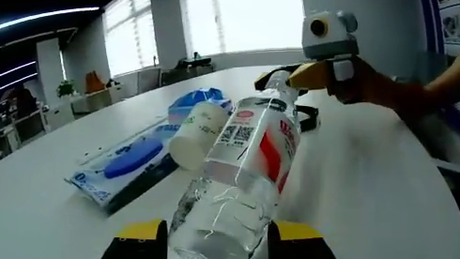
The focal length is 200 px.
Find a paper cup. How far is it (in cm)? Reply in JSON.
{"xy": [195, 136], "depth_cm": 24.4}
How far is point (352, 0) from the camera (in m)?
1.490
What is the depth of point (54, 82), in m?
3.597
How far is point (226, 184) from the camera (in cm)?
10.4
